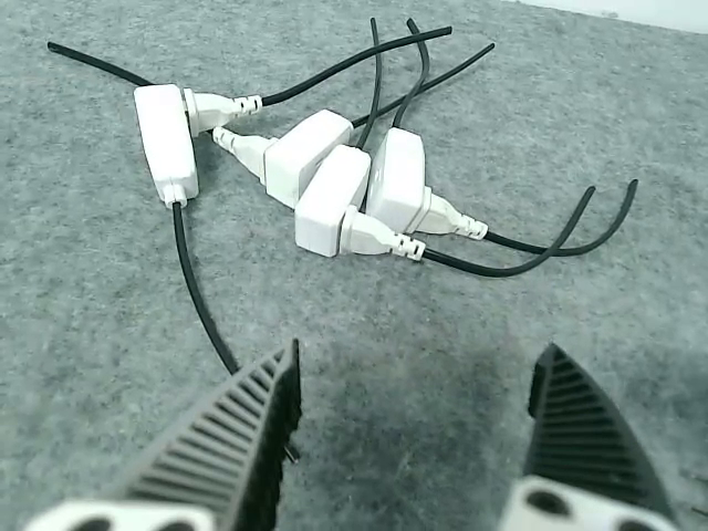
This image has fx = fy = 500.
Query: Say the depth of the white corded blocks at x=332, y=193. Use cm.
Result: About 19.4 centimeters from the camera.
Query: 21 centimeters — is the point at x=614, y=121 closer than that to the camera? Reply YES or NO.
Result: NO
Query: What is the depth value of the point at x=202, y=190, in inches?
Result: Somewhere near 8.4 inches.
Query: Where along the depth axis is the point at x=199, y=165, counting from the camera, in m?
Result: 0.216 meters or so.
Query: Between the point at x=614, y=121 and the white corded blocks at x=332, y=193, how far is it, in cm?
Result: Best guess: 17.4 centimeters.
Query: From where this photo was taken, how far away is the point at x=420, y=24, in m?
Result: Its depth is about 0.281 meters.
